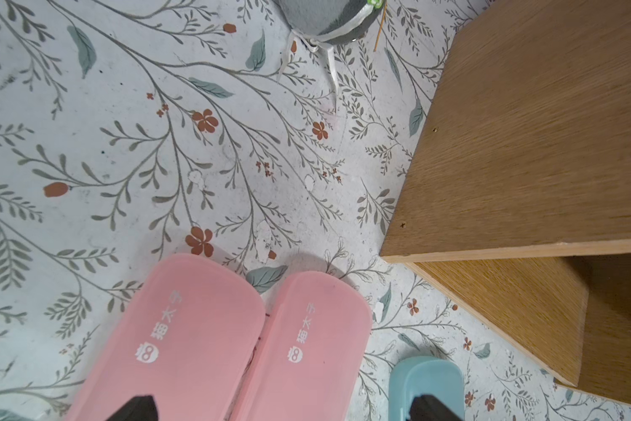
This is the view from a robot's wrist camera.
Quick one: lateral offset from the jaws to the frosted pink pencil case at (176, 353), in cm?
left: 6.2 centimetres
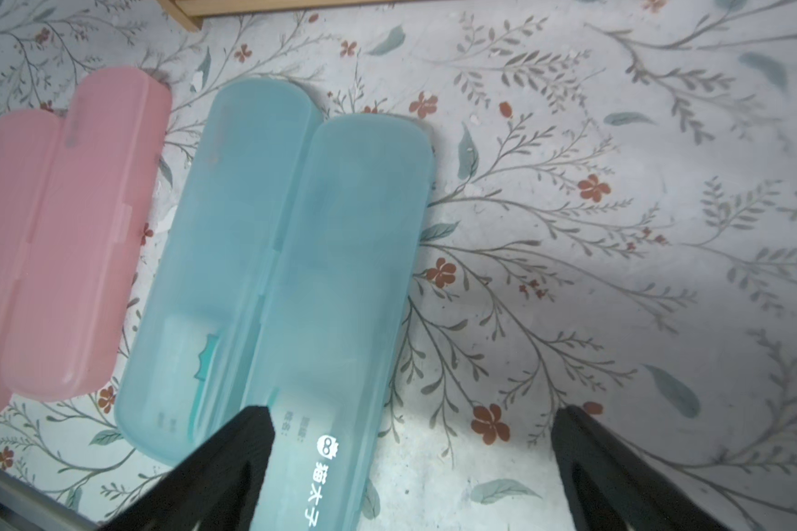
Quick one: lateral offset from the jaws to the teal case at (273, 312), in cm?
left: 7.9 centimetres
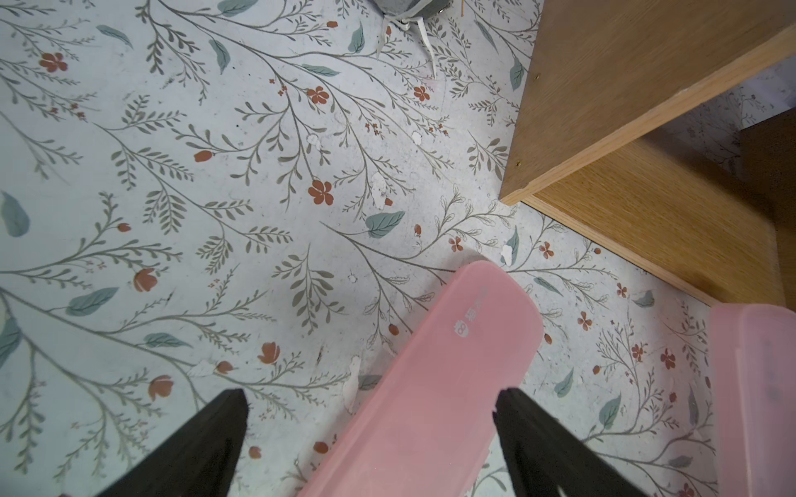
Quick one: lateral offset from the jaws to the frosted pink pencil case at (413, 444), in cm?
right: 2.1 centimetres
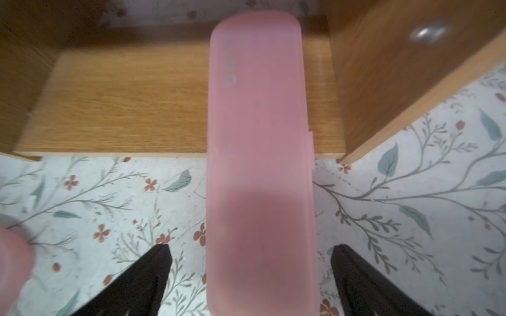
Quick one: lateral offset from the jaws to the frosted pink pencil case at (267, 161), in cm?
right: 1.1 centimetres
